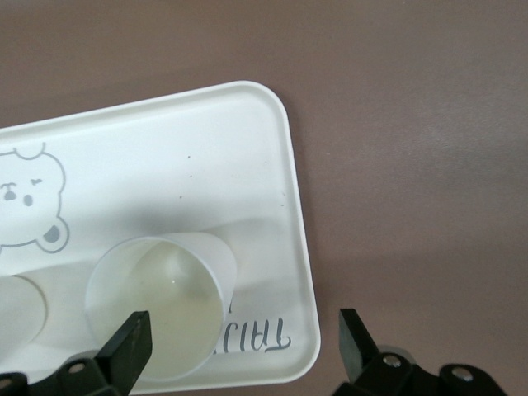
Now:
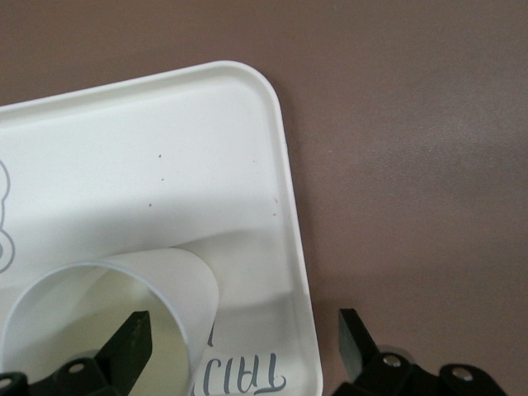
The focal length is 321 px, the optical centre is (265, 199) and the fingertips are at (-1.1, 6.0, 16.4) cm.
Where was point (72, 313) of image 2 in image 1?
[124, 283]
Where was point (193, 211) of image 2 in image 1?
[215, 202]
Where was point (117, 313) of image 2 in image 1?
[156, 282]
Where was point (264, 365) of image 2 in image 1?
[273, 327]
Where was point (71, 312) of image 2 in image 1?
[123, 282]
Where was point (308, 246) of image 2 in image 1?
[310, 231]
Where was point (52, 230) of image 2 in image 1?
[100, 217]
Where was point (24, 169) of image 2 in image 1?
[76, 167]
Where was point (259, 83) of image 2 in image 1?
[271, 99]
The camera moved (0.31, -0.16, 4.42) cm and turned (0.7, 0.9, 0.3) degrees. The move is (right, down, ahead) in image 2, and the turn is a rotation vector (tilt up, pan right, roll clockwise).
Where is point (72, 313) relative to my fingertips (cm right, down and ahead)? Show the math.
In image 1: (124, 283)
Lens distortion: small
Without the rotation = (124, 283) rotated by (-0.7, -0.9, -0.3) degrees = (118, 289)
Disparity in x = 118 − 72 = 46 px
Pixels from centre = 118 − 265 = -147 px
Depth = (focal length × move right − pixels from centre × move ahead) ÷ disparity = (321 × 0.31 − (-147) × 4.42) ÷ 46 = (99.51 − (-649.74)) ÷ 46 = 749.25 ÷ 46 = 16.3 cm
Right of the camera ≈ -10.0 cm
Down from the camera ≈ 5.9 cm
From the fingertips = (right, down, depth) − fingertips = (-10.0, 5.9, 16.3) − (-1.1, 6.0, 16.4) = (-8.9, -0.1, -0.1) cm
Between the fingers? no
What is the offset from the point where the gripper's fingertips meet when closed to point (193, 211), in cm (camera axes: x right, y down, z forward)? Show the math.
In image 1: (215, 202)
Lens distortion: small
Without the rotation = (215, 202) rotated by (-0.7, -0.9, -0.3) degrees = (210, 206)
Disparity in x = 210 − 193 = 17 px
Pixels from centre = 210 − 265 = -55 px
Depth = (focal length × move right − pixels from centre × move ahead) ÷ disparity = (321 × 0.31 − (-55) × 4.42) ÷ 17 = (99.51 − (-243.1)) ÷ 17 = 342.61 ÷ 17 = 20.2 cm
Right of the camera = (x − centre x) × depth ÷ focal length = (193 − 265) × 20.2 ÷ 321 = -4.5 cm
Down from the camera = (y − centre y) × depth ÷ focal length = (211 − 199) × 20.2 ÷ 321 = 0.8 cm
From the fingertips = (right, down, depth) − fingertips = (-4.5, 0.8, 20.2) − (-1.1, 6.0, 16.4) = (-3.4, -5.2, 3.8) cm
Between the fingers? no
